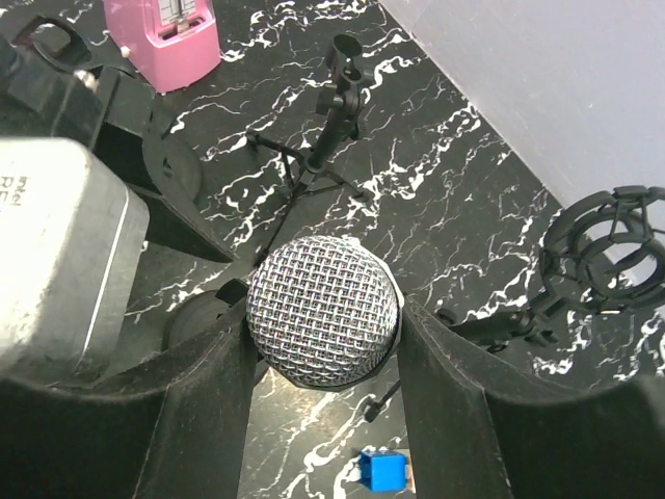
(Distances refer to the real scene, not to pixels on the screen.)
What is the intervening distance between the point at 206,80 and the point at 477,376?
1.695 feet

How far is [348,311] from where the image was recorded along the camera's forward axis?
4.86 inches

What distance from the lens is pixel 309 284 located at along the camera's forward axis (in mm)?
126

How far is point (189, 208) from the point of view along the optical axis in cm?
19.6

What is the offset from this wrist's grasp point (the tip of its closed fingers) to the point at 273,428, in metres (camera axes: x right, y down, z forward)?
(-0.060, 0.161, 0.271)

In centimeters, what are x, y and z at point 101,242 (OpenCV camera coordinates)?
(-4.3, -0.2, 7.6)

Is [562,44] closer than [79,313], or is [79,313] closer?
[79,313]

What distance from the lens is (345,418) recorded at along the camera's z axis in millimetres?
445

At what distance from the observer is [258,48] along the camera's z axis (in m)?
0.536

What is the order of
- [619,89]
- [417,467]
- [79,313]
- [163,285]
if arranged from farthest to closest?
[619,89] → [163,285] → [417,467] → [79,313]

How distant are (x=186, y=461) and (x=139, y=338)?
0.370 m

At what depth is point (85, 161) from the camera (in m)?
0.071

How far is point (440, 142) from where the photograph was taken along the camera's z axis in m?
0.592

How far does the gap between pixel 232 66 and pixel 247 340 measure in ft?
1.585

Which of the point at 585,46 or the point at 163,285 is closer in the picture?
the point at 163,285

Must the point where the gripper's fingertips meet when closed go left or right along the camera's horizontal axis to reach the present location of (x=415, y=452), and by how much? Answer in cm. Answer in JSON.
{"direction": "right", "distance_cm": 2.6}

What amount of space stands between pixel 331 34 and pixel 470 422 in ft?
2.020

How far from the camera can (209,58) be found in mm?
483

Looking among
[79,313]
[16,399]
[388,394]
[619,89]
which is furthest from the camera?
[619,89]

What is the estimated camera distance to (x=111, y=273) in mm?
80

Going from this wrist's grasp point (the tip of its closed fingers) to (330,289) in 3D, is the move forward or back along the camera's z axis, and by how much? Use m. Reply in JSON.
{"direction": "back", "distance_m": 0.024}

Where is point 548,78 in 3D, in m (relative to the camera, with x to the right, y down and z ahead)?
(0.288, -0.234, 0.540)

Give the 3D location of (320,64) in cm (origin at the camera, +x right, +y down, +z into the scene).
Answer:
(-1.7, -26.1, 56.1)

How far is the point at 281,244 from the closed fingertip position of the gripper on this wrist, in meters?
0.332

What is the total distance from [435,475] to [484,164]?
582 millimetres

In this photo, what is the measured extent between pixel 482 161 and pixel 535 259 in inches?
6.43

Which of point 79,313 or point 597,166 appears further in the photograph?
point 597,166
